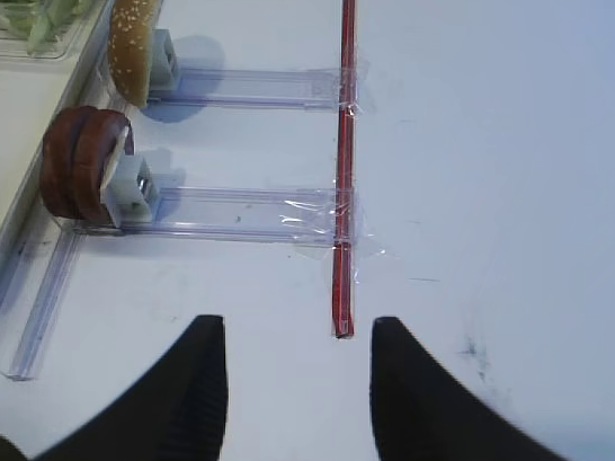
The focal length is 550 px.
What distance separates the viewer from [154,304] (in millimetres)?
312

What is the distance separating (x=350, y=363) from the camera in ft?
0.961

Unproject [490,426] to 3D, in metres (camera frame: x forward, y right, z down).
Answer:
(0.078, 0.025, 0.027)

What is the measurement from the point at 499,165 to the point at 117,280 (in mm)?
252

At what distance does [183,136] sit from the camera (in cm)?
38.1

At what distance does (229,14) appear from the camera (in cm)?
45.6

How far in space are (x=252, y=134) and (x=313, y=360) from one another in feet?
0.547

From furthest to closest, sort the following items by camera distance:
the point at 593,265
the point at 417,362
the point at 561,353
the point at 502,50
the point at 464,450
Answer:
the point at 502,50
the point at 593,265
the point at 561,353
the point at 417,362
the point at 464,450

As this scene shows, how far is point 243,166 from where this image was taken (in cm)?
36.6

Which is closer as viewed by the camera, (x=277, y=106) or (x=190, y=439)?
(x=190, y=439)

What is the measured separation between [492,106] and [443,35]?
8.4 centimetres

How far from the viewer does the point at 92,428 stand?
0.077 meters

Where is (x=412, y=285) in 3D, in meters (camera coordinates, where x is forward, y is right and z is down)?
(0.318, 0.060, 0.031)

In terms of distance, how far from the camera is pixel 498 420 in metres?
0.080

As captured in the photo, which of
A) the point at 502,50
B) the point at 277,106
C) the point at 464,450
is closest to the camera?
the point at 464,450

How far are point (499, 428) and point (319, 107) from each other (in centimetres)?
33.9

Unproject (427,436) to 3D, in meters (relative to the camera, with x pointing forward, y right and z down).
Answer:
(0.077, 0.016, 0.028)

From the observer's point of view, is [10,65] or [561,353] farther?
[10,65]

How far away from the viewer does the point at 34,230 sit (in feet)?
1.111

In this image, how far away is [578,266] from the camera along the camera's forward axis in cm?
32.4

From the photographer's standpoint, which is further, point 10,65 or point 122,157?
point 10,65

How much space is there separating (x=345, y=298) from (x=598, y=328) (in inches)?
5.37

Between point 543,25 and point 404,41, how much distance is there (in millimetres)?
115
